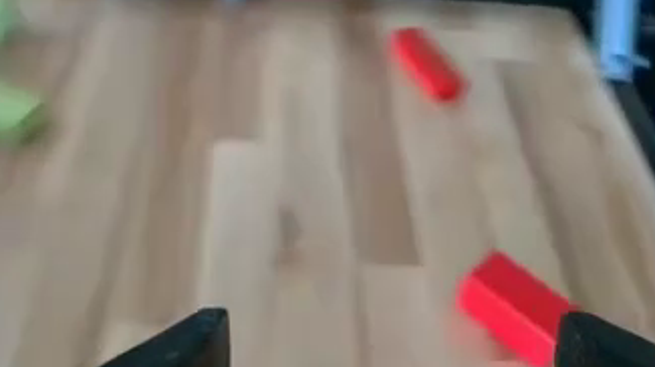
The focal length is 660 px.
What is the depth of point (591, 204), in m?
0.445
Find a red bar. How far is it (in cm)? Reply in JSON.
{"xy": [426, 63], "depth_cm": 51.0}
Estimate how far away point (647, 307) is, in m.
0.394
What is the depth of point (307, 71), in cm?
50.4
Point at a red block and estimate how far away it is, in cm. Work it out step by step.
Position in the image: (510, 301)
Edge pixels: (498, 337), (540, 280)
Size in the image = sqrt((540 - 498)^2 + (337 - 280)^2) = 71 px
Physical size ≈ 3.9 cm
Depth = focal length * physical size / size in the image = 660 * 3.9 / 71 = 36.3 cm
